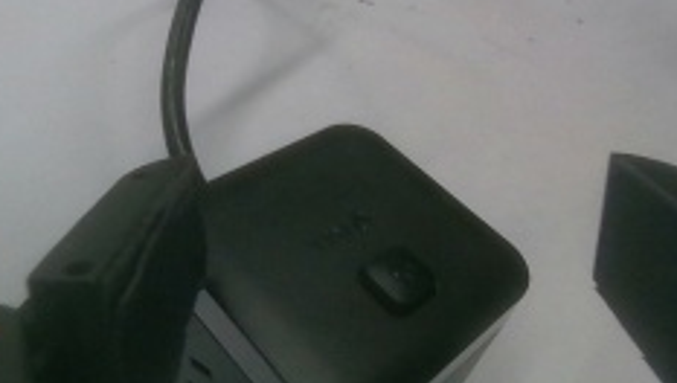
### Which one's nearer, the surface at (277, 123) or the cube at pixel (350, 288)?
the cube at pixel (350, 288)

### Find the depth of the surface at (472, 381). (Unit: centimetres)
17.9 centimetres

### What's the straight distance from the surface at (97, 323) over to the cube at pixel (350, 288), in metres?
0.060 metres

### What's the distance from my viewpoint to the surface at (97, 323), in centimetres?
6.6 centimetres

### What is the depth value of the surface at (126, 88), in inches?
9.1 inches

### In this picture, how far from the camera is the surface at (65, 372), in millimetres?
67 millimetres

